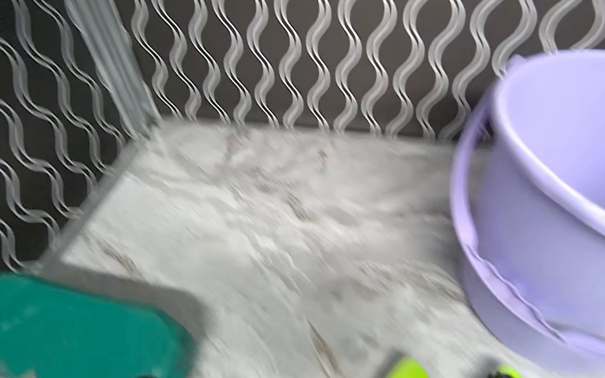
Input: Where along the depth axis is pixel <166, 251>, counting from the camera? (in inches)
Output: 14.8 in.
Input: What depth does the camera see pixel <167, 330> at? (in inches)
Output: 10.2 in.
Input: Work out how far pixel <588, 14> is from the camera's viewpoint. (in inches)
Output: 14.8 in.
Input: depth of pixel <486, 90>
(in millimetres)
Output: 450 mm.
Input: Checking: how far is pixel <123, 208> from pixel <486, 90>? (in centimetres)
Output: 48.6 cm.
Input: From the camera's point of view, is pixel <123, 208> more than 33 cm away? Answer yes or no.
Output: Yes.
